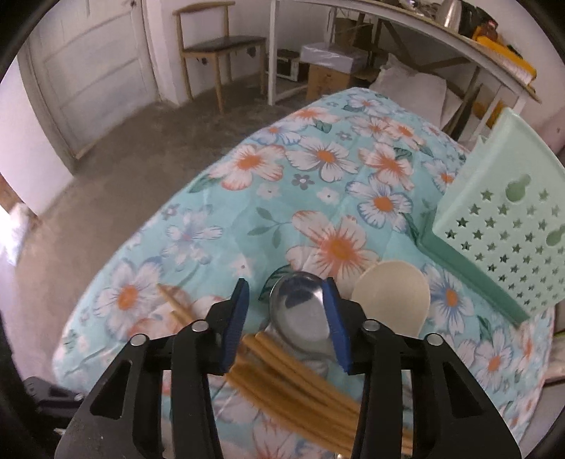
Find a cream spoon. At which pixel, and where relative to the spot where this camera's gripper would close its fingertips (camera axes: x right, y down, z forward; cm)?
(392,297), offset (6.5, 0.5, -0.7)

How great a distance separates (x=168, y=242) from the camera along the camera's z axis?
0.145m

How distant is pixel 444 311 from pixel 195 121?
1285 mm

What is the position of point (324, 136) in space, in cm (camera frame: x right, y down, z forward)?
(3.9, -10.3, 21.5)

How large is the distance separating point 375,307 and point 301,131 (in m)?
0.185

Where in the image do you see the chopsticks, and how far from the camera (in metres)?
(283, 371), 0.105 metres

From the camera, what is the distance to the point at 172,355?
5.6cm

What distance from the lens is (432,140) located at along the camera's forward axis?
257mm

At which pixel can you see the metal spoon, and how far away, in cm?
[300, 318], 12.2 cm

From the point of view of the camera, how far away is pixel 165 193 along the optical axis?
2.509ft

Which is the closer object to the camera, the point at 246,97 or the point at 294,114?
the point at 294,114

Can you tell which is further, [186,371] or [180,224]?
[180,224]

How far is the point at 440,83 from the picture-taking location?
775 mm

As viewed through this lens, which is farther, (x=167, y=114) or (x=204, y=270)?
(x=167, y=114)

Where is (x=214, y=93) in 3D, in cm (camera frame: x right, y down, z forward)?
(-50.3, -94.0, 119.8)

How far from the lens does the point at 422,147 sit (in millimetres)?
239

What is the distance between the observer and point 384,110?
0.274 meters

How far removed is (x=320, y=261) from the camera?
0.476ft

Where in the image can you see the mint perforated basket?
(505, 226)

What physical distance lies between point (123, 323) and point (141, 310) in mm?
19

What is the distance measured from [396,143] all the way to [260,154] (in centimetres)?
17.0
